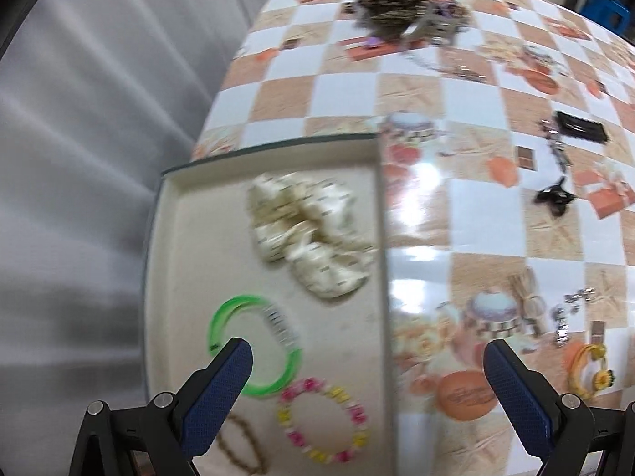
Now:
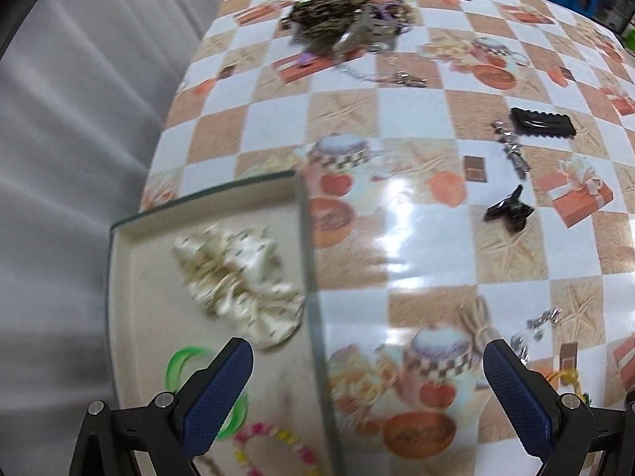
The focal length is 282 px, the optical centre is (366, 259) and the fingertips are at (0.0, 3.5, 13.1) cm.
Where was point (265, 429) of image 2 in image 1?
[317, 385]
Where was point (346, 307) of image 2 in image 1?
[412, 265]
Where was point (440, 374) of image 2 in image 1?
[493, 335]
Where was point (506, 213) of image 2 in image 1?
[551, 199]
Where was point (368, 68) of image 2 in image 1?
[431, 58]
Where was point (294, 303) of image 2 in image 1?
[366, 255]
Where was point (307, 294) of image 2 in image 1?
[378, 248]
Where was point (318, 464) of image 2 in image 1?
[368, 425]
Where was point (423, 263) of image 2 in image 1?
[481, 233]
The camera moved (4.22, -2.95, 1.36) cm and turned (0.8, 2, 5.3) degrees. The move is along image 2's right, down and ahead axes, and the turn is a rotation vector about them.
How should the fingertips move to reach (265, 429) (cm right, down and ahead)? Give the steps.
Same point in image 1: (317, 385)
Lens distortion: too large to triangulate
Depth by eye ≈ 17.5 cm
Right of the camera ≈ -7.6 cm
Down from the camera ≈ 12.9 cm
Offset = (right, down, depth) - fingertips = (-7.6, 12.9, 17.5) - (0.0, 3.5, 13.1) = (-7.6, 9.4, 4.4) cm
Would closing now pinch that exact spot? no
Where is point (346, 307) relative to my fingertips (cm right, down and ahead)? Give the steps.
Same point in image 1: (412, 265)
Lens distortion: small
With the camera's turn undone = (412, 265) rotated by (-0.8, -2, -5.3) degrees = (403, 265)
Disparity in x = 403 - 346 = 57 px
Pixels from centre = 403 - 366 = 37 px
Depth = (focal length · move right - pixels from centre · move ahead) / disparity = (282 · 4.22 - 37 · 1.36) / 57 = (1190.04 - 50.32) / 57 = 1139.72 / 57 = 20.0 cm
Right of the camera = (x - centre x) · depth / focal length = (346 - 366) · 20.0 / 282 = -1.4 cm
Down from the camera = (y - centre y) · depth / focal length = (307 - 259) · 20.0 / 282 = 3.4 cm
Offset = (right, down, depth) - fingertips = (-1.4, 3.4, 20.0) - (0.0, 3.5, 13.1) = (-1.4, -0.1, 6.9) cm
Would closing now pinch that exact spot? no
